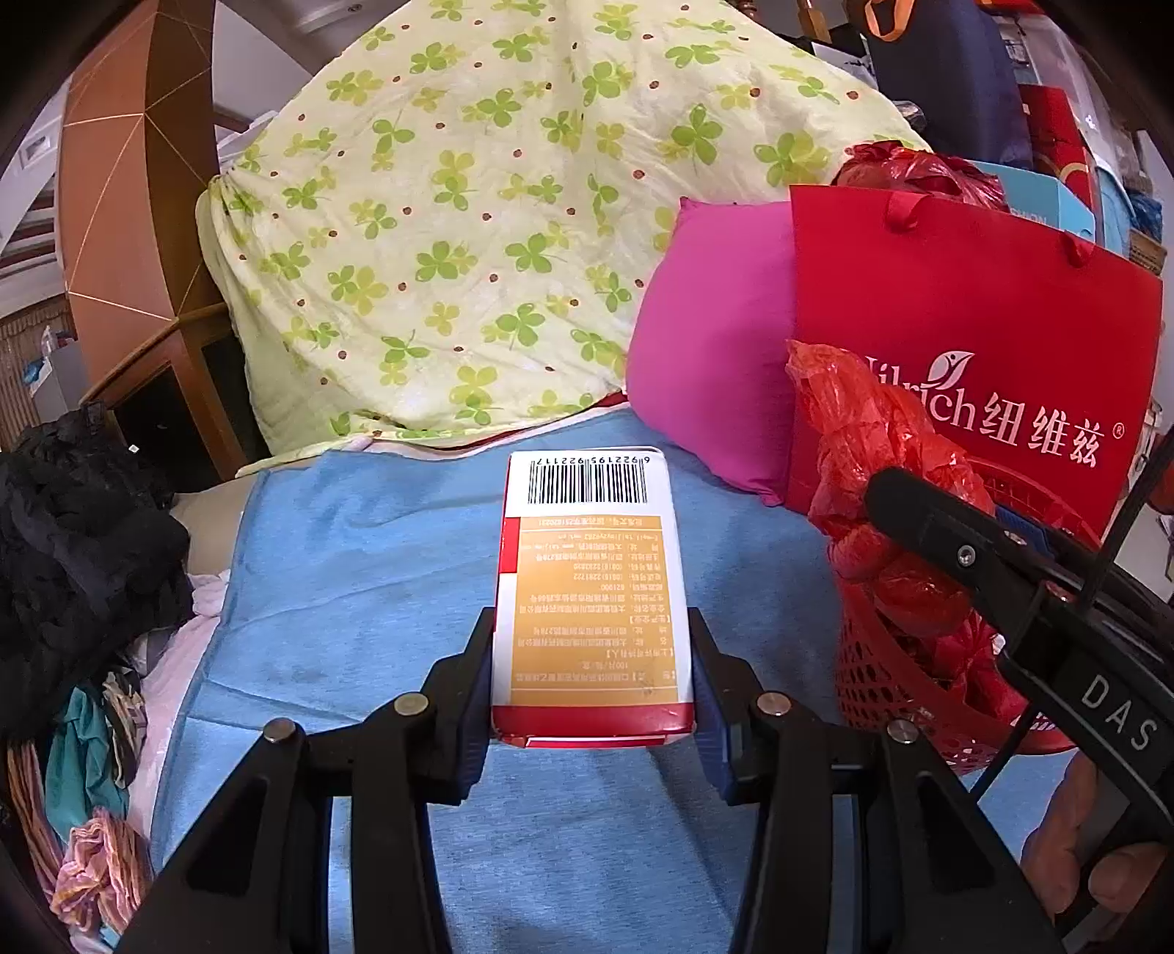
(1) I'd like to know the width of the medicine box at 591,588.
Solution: 1.8 inches
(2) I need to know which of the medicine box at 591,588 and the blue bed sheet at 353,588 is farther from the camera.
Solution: The blue bed sheet
